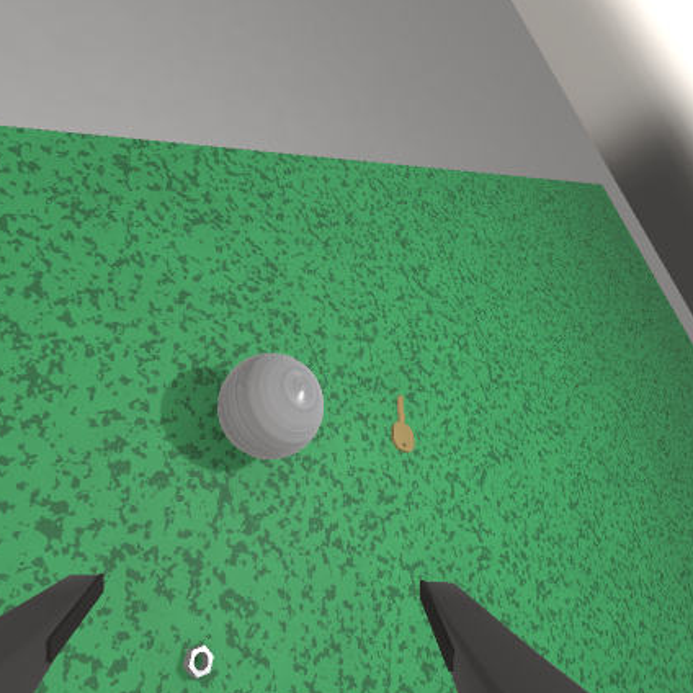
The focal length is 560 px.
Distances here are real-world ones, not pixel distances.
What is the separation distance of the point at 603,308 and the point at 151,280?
0.81 meters

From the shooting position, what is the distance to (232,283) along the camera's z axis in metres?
0.41

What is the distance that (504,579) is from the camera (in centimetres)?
49.5

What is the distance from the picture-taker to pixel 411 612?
40.8cm

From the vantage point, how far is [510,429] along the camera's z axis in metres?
0.60

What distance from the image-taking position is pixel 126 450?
30.9 cm

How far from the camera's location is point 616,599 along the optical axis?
60.9 cm

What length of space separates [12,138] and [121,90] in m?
1.10

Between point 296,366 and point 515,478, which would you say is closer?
point 296,366

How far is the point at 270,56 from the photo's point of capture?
1770mm

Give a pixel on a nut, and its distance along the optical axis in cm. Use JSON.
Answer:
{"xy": [205, 664], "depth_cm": 29.1}

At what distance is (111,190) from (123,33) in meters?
1.26

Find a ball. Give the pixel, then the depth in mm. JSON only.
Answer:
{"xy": [270, 406], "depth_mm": 317}

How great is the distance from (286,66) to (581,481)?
1650 millimetres

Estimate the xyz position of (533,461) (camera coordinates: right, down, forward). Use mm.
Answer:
(196, 121, 607)

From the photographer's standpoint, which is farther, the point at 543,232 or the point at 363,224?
the point at 543,232

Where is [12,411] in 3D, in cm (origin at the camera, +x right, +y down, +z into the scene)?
(-17.3, 3.3, 27.5)

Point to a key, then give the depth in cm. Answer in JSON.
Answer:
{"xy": [401, 430], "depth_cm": 47.5}

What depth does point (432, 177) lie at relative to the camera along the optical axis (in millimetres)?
720
